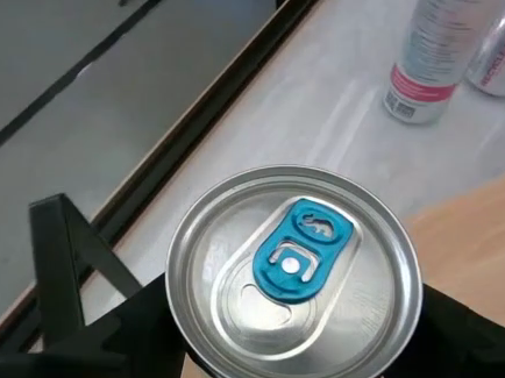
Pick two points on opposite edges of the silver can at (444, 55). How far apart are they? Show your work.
Actual size ≈ 5.5 cm
Edge pixels: (406, 34), (467, 68)
Apparent size = sqrt((467 - 406)^2 + (68 - 34)^2) = 70 px
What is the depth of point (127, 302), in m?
0.079
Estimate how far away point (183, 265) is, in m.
0.082
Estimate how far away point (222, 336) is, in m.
0.076
